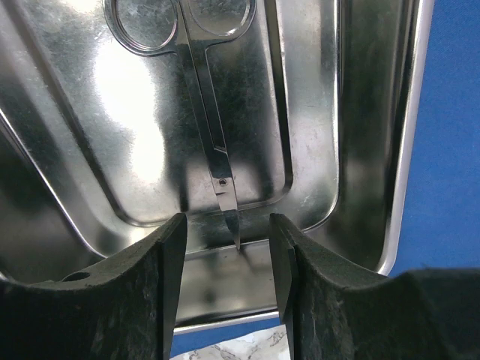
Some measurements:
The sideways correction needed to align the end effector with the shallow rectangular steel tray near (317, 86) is four centimetres to the right.
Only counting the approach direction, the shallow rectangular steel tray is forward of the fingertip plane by three centimetres.
